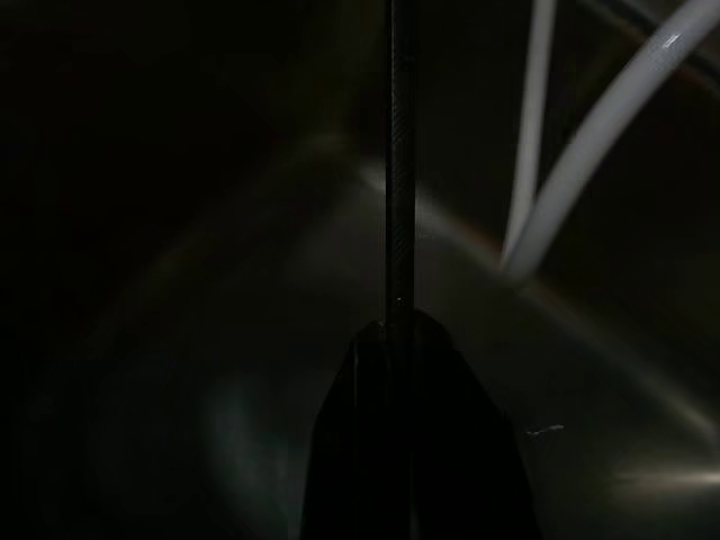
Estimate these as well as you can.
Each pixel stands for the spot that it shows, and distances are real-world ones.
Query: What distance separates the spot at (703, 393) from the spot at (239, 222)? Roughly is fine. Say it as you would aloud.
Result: Thirty-five centimetres.
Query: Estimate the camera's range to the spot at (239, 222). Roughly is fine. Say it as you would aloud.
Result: Thirty-one centimetres.
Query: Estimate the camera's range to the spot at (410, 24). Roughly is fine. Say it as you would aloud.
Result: Nine centimetres.
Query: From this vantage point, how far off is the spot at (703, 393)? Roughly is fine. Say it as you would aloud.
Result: Thirty-two centimetres.
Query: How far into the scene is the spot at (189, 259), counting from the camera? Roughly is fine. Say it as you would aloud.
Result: Twenty-nine centimetres.
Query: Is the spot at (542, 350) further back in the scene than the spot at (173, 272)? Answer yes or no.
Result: Yes.
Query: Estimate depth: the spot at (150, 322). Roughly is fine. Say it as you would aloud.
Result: Twenty-seven centimetres.
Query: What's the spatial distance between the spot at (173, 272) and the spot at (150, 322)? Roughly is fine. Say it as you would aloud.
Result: Three centimetres.
